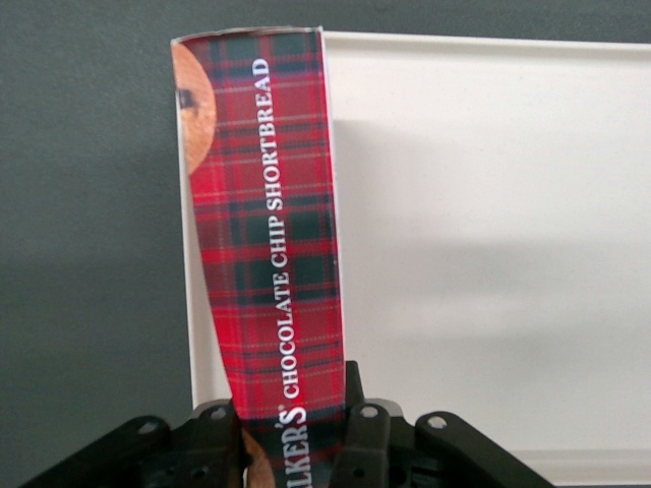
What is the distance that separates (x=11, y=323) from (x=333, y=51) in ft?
0.798

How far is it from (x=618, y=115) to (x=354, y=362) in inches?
8.22

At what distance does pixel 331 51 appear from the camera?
0.687ft

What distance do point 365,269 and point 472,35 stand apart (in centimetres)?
14.1

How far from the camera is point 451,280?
238 millimetres

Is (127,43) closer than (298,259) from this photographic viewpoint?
No

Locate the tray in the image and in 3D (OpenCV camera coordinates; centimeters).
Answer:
[488,234], at (9.5, -0.9, 23.4)

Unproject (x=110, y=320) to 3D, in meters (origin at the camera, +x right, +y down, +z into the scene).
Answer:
(-0.131, 0.043, 0.235)

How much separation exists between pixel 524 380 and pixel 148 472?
23.3 cm

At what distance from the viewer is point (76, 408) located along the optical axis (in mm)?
246

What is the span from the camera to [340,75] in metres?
0.212

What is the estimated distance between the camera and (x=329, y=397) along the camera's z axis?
0.106 metres

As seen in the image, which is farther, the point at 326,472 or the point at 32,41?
the point at 32,41

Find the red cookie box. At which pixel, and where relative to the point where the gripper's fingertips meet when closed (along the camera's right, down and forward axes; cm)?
[268, 234], offset (-0.2, -5.6, -7.0)

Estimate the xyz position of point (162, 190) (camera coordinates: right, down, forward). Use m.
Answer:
(-0.093, -0.033, 0.221)

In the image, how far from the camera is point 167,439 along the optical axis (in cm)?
11.0

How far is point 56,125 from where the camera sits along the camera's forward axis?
211 millimetres

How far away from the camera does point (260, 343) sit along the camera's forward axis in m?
0.100
